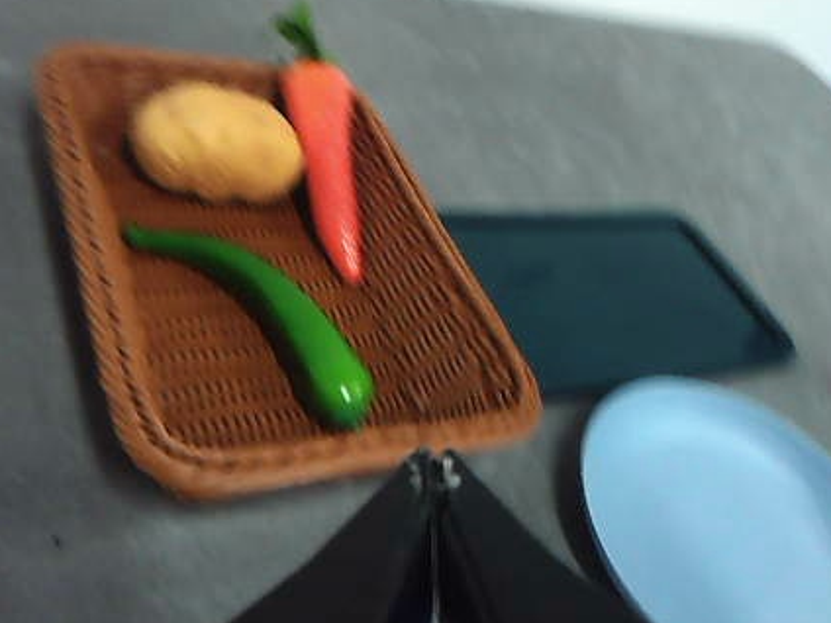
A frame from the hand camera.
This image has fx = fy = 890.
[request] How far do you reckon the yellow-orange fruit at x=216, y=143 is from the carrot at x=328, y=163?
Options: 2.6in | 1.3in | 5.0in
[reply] 2.6in
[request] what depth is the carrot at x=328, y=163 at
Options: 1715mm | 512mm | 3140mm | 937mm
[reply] 512mm
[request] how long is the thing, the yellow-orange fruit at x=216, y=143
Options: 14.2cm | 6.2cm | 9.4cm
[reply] 9.4cm
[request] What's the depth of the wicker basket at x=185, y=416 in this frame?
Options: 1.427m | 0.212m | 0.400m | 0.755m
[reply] 0.400m
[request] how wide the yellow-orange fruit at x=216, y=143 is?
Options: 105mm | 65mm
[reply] 65mm
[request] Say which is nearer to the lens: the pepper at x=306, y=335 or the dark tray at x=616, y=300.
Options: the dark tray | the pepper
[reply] the pepper
